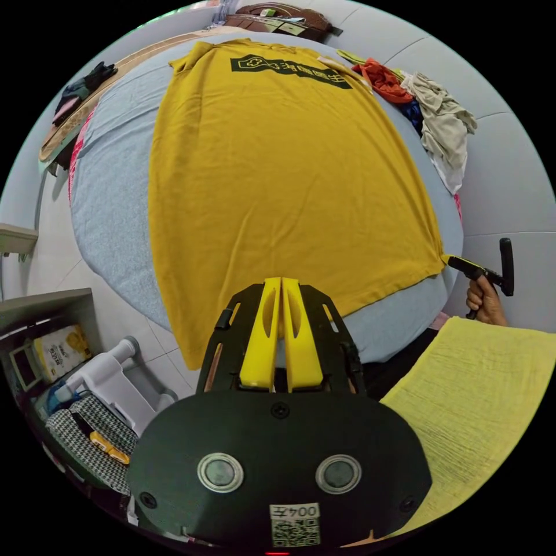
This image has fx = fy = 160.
How far is the spot at (148, 226) to the spot at (400, 251)? (in cm) Use a full sentence. -> A straight line from the spot at (148, 226) to the spot at (400, 251) would be 36.2 centimeters long.
Out of the spot at (266, 175) and the spot at (400, 251), which one is the farther away? Use a full sentence. -> In terms of distance to the camera, between the spot at (266, 175) and the spot at (400, 251) the larger belongs to the spot at (400, 251).
Can you tell how far the spot at (404, 256) is from the camera? (in cm) Use a full sentence. -> From where the picture was taken, the spot at (404, 256) is about 23.7 centimeters away.
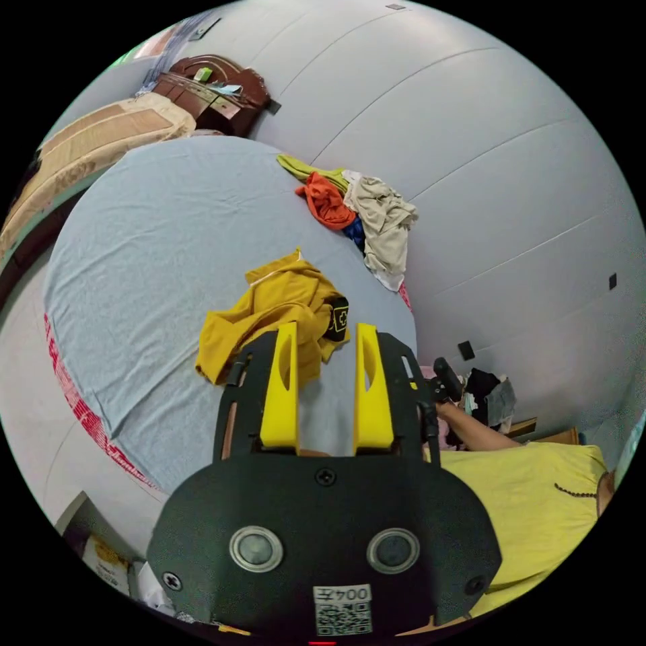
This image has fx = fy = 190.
How far is the spot at (352, 313) to the spot at (469, 319)? (in cm) Use a full sentence. -> A straight line from the spot at (352, 313) to the spot at (469, 319) would be 100.1 centimeters long.
Out of the spot at (469, 319) and the spot at (397, 205), which one is the farther away? Use a full sentence. -> In terms of distance to the camera, between the spot at (469, 319) and the spot at (397, 205) the larger belongs to the spot at (469, 319).
Can you tell how far the spot at (217, 222) is from the camera? (in cm) Use a full sentence. -> From where the picture was taken, the spot at (217, 222) is about 36.4 centimeters away.
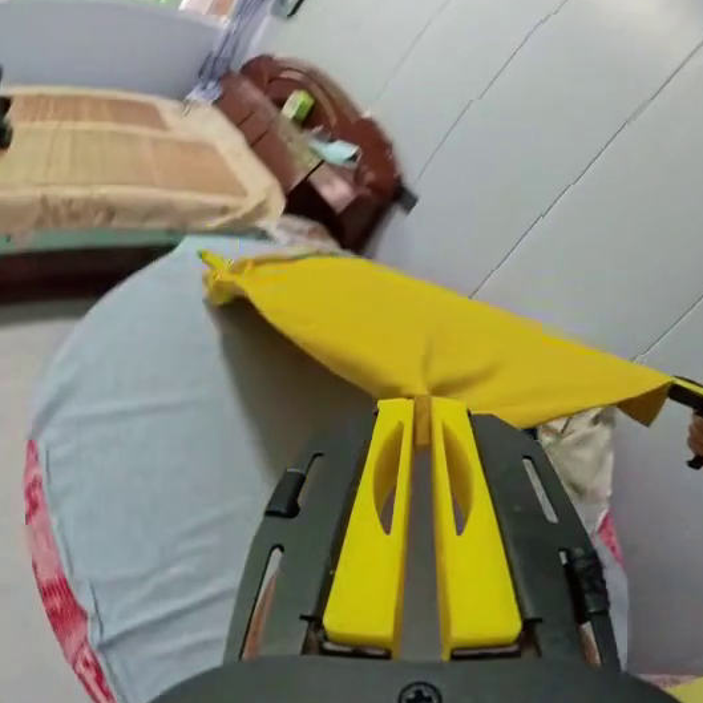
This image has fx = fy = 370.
How far is the spot at (374, 186) to the spot at (339, 152)? (in cm) Use a full sentence. -> A straight line from the spot at (374, 186) to the spot at (339, 152) would be 29.5 centimeters long.
Out of the spot at (339, 152) and the spot at (200, 526), which one is the farther away? Use a full sentence. -> In terms of distance to the camera, between the spot at (339, 152) and the spot at (200, 526) the larger belongs to the spot at (339, 152).
Can you tell how far the spot at (528, 85) is from the camera? (in cm) Use a full sentence. -> From where the picture was taken, the spot at (528, 85) is about 109.2 centimeters away.
